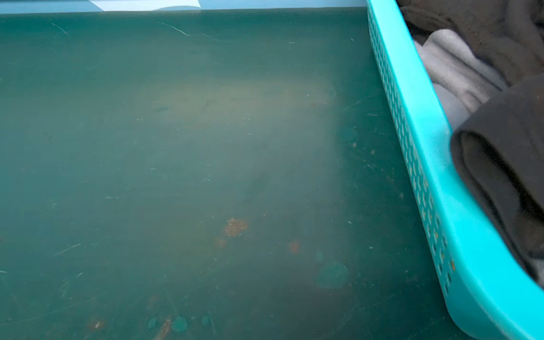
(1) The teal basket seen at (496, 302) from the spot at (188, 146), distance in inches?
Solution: Looks like 9.1 inches.
